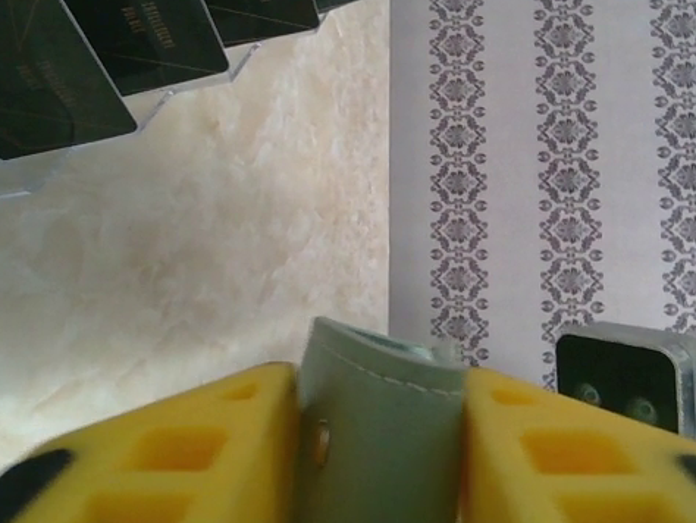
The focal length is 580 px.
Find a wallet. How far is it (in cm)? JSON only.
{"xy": [386, 442], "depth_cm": 7.5}
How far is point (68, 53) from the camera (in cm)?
15.0
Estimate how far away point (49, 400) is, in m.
0.202
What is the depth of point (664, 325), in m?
0.646
